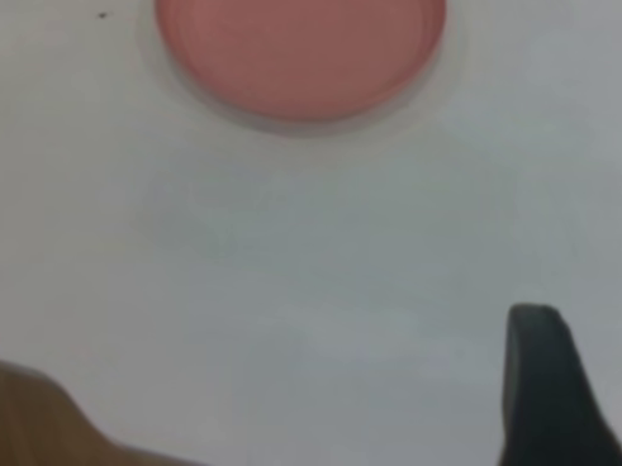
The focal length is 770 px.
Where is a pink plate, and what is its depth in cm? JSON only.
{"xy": [299, 3], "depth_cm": 55.9}
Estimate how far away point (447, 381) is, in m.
0.43
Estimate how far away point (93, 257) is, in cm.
45.4
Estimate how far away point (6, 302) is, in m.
0.44
